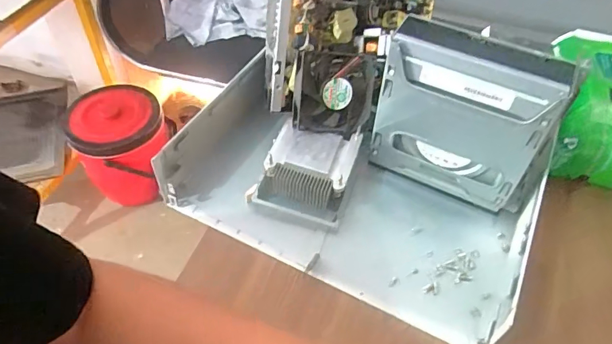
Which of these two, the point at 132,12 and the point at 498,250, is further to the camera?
the point at 132,12

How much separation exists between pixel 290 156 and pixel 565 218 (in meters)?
0.287

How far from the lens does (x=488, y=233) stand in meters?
0.455

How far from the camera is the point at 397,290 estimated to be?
0.415 m

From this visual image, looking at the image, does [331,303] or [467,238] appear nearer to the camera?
[331,303]

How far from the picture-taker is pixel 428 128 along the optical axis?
1.431 ft

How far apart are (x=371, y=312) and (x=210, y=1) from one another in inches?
34.23

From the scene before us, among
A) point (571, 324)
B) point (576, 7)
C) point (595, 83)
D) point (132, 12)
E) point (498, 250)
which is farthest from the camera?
point (132, 12)

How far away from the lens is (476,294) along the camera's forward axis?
415 millimetres

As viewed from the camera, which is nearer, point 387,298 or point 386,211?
point 387,298

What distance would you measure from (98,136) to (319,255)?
944mm

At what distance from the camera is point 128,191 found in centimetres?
126.6

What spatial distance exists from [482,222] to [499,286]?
0.071 meters

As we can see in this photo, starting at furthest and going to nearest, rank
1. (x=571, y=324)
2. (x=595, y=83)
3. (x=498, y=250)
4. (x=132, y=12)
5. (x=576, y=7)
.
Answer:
(x=132, y=12) → (x=576, y=7) → (x=595, y=83) → (x=498, y=250) → (x=571, y=324)

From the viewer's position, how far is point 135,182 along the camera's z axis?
125.6 cm

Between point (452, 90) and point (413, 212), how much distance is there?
0.136 m

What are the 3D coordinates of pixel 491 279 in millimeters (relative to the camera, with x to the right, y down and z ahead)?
(171, 99, 423)

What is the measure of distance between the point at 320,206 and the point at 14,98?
1.298 metres

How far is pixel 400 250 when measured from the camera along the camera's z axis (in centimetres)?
44.2

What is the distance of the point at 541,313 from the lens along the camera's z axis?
40.0 cm

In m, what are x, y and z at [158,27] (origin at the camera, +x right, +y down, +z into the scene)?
(-0.451, -0.442, 1.400)

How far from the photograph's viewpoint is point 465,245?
17.46 inches

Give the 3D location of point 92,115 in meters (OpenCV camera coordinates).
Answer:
(-0.545, -0.144, 1.170)
